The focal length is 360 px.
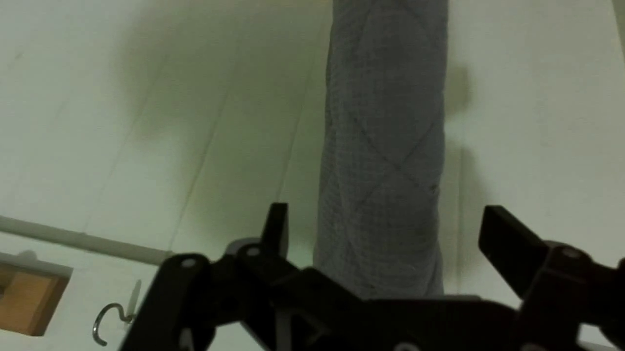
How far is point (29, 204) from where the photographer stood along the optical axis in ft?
1.126

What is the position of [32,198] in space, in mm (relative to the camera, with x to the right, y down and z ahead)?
(-267, 22, 346)

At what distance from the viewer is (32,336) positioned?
0.281 m

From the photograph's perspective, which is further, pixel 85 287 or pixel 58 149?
pixel 58 149

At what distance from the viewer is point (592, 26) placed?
43.8 cm

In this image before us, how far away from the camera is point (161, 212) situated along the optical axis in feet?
1.117

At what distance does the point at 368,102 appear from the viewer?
16.0 centimetres

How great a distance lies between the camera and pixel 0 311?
0.920 feet

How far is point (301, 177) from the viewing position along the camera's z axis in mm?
355

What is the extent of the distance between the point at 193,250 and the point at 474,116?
31.7 centimetres

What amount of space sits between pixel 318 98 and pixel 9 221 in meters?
0.320

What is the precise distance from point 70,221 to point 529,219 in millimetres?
430

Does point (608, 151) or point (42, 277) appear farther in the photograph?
point (608, 151)

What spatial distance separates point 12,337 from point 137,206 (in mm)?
135

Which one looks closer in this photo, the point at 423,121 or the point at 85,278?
the point at 423,121

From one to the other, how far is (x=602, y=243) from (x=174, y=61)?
475 millimetres

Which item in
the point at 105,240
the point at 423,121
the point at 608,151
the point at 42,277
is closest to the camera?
the point at 423,121

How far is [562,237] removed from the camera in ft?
1.083

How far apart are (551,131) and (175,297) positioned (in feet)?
1.349

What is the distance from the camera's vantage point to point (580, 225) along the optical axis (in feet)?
1.097

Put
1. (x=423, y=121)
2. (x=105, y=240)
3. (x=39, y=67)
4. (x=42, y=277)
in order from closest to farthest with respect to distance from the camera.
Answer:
1. (x=423, y=121)
2. (x=42, y=277)
3. (x=105, y=240)
4. (x=39, y=67)

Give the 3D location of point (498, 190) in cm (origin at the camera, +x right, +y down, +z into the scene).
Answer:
(18.2, 1.4, 35.1)

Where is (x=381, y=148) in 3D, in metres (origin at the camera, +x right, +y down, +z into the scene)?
(0.031, -0.012, 0.161)
